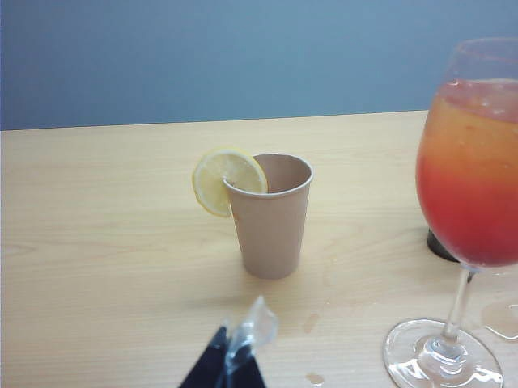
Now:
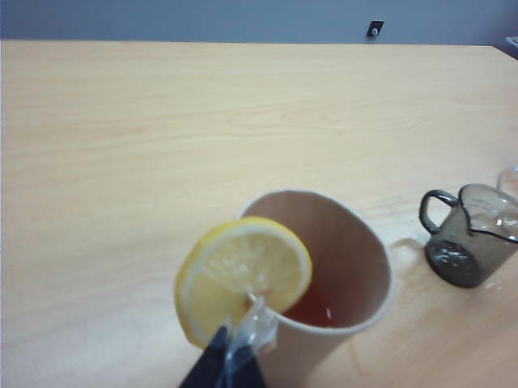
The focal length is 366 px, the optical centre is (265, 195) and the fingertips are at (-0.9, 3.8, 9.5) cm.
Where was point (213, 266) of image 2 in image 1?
[210, 166]
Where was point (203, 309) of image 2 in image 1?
[206, 187]
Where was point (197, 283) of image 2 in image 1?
[202, 172]
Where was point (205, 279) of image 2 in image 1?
[206, 171]
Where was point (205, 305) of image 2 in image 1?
[205, 184]
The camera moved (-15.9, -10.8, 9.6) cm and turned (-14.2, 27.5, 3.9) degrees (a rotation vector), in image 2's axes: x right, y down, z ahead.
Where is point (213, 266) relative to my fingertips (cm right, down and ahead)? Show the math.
Same point in image 1: (210, 166)
Lens distortion: small
Without the rotation = (210, 166) rotated by (14.2, -27.5, -3.9) degrees = (-19, 63)
Shift in x = -19 - 213 = -232 px
Pixels from centre = -19 - 265 = -284 px
Depth = (focal length · move right - pixels from centre · move ahead) / shift = (366 · (-15.9) - (-284) · 9.6) / (-232) = (-5819.4 - (-2726.4)) / (-232) = -3093 / (-232) = 13.3 cm
Right of the camera = (x - centre x) · depth / focal length = (213 - 265) · 13.3 / 366 = -1.9 cm
Down from the camera = (y - centre y) · depth / focal length = (266 - 195) · 13.3 / 366 = 2.6 cm
From the fingertips = (right, down, depth) - fingertips = (-1.9, 2.6, 13.3) - (-0.9, 3.8, 9.5) = (-1.0, -1.2, 3.8) cm
Between the fingers? no
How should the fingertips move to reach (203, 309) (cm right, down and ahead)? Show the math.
Same point in image 1: (206, 187)
Lens distortion: small
Without the rotation = (206, 187) rotated by (14.2, -27.5, -3.9) degrees = (-20, 91)
Shift in x = -20 - 203 = -223 px
Pixels from centre = -20 - 265 = -285 px
Depth = (focal length · move right - pixels from centre · move ahead) / shift = (366 · (-15.9) - (-285) · 9.6) / (-223) = (-5819.4 - (-2736)) / (-223) = -3083.4 / (-223) = 13.8 cm
Right of the camera = (x - centre x) · depth / focal length = (203 - 265) · 13.8 / 366 = -2.3 cm
Down from the camera = (y - centre y) · depth / focal length = (309 - 195) · 13.8 / 366 = 4.3 cm
From the fingertips = (right, down, depth) - fingertips = (-2.3, 4.3, 13.8) - (-0.9, 3.8, 9.5) = (-1.4, 0.5, 4.3) cm
Between the fingers? no
